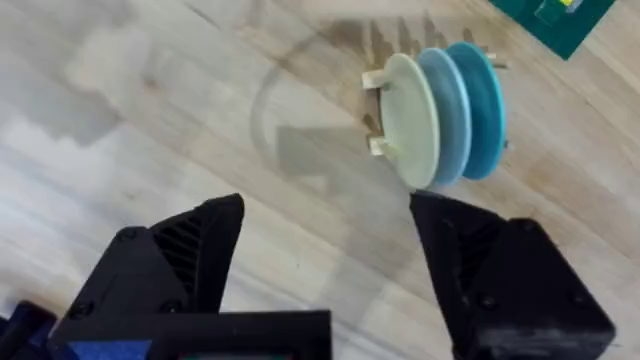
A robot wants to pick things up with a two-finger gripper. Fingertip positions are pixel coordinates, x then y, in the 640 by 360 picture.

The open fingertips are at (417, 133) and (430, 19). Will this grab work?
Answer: No

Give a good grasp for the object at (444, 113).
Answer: [[370, 95], [478, 62]]

